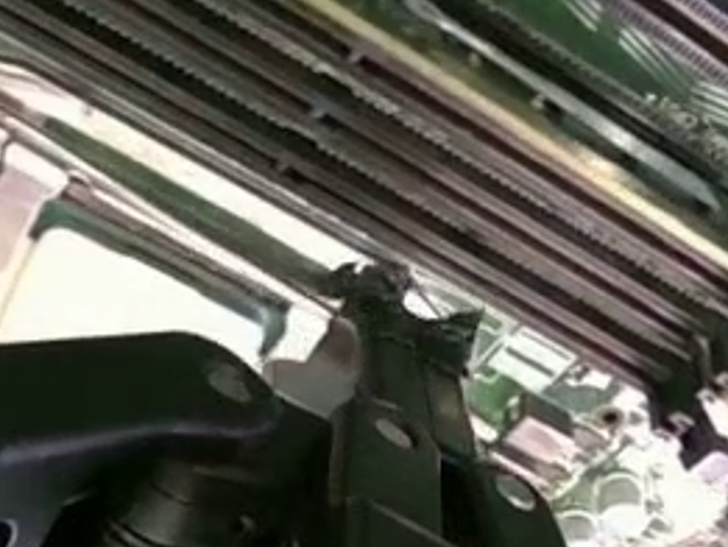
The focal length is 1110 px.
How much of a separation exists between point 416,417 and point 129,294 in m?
0.07

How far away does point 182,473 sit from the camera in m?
0.10

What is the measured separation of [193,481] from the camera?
104mm

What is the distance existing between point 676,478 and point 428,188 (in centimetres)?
7.6

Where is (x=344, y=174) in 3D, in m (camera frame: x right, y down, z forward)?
(-0.003, -0.014, 0.166)

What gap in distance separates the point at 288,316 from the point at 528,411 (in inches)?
1.72

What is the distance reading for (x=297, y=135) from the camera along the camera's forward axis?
0.16m

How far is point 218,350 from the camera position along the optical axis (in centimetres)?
11.5

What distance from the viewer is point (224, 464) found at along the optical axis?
0.11m

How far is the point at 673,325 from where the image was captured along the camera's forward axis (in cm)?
17.5

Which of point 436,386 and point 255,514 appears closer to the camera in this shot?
point 255,514

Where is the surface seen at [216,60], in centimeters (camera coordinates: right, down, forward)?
(-2.0, -2.9, 15.5)

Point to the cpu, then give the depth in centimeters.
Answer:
(96, 277), 17.2 centimeters

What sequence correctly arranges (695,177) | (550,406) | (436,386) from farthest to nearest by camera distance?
(550,406)
(695,177)
(436,386)

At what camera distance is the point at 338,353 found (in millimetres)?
145

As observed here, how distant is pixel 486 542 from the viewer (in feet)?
0.36

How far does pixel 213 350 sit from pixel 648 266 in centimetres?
8.3

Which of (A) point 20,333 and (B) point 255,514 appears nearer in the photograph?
(B) point 255,514
